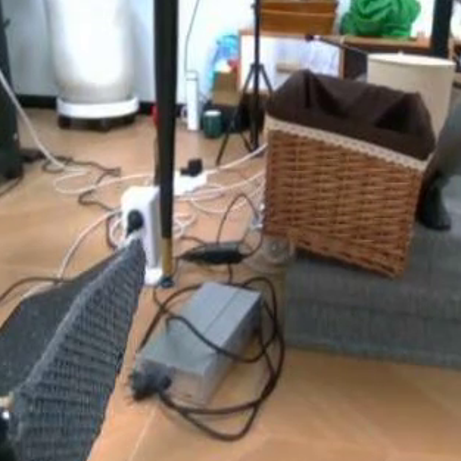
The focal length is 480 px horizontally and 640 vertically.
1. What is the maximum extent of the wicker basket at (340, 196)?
28.7 centimeters
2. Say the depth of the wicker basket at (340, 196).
91.0 centimeters
